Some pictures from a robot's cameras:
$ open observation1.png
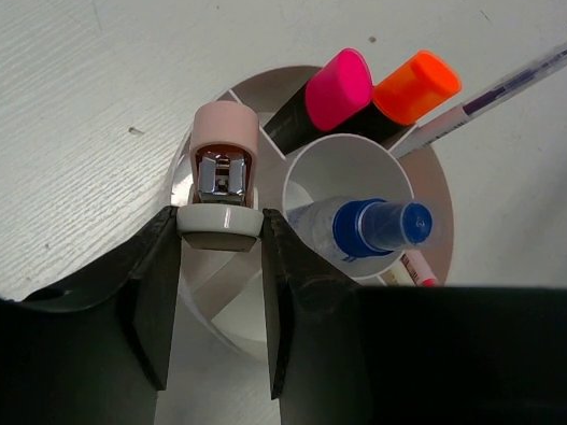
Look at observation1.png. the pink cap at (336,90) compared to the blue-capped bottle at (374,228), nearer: blue-capped bottle
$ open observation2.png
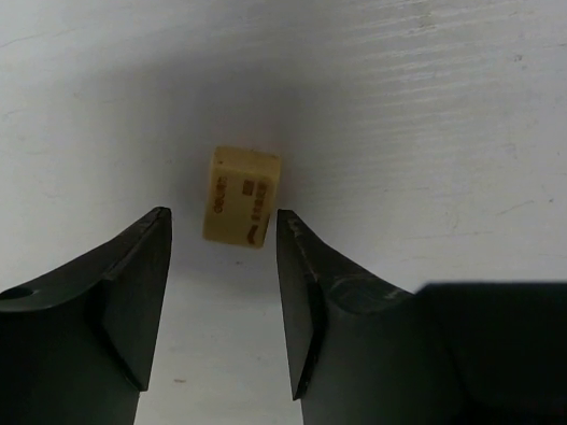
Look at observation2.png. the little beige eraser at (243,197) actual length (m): 0.03
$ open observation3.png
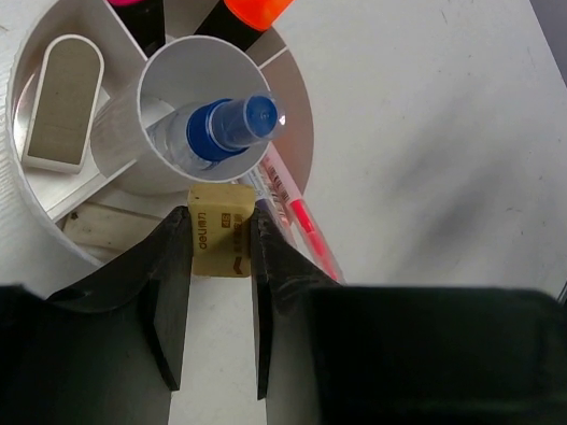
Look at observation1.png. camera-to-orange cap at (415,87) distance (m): 0.17
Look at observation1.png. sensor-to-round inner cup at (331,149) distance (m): 0.18
